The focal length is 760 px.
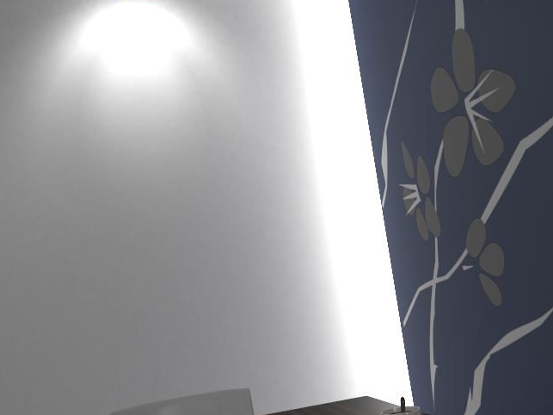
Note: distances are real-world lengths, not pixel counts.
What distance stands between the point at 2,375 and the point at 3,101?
63.1 inches

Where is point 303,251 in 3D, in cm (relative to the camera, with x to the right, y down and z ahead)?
(17, 28, 486)

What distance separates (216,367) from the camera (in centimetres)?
464

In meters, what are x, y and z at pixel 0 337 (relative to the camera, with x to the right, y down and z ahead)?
(-1.57, 0.74, 4.41)

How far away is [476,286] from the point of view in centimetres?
361

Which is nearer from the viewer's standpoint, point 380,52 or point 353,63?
point 380,52

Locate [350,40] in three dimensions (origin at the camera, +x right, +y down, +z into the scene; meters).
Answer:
(0.50, -1.13, 5.13)

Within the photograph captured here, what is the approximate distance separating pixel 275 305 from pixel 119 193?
1.18m

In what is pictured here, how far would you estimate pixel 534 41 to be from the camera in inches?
114

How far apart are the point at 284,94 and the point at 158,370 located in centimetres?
191

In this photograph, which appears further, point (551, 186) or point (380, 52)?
point (380, 52)

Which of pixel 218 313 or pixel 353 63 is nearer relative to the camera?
pixel 218 313

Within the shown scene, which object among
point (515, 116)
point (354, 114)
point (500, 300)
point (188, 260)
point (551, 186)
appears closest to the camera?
point (551, 186)

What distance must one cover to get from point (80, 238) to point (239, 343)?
3.77 feet

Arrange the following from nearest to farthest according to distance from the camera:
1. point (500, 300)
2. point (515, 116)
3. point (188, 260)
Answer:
point (515, 116), point (500, 300), point (188, 260)

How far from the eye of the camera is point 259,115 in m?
4.92

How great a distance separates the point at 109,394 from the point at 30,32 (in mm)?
2234

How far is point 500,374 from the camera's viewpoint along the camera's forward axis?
3485 mm

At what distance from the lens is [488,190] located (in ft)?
11.1

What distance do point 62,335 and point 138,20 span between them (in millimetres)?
1995

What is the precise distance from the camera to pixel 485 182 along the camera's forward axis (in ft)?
11.2

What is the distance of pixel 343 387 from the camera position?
189 inches

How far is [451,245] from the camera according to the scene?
150 inches
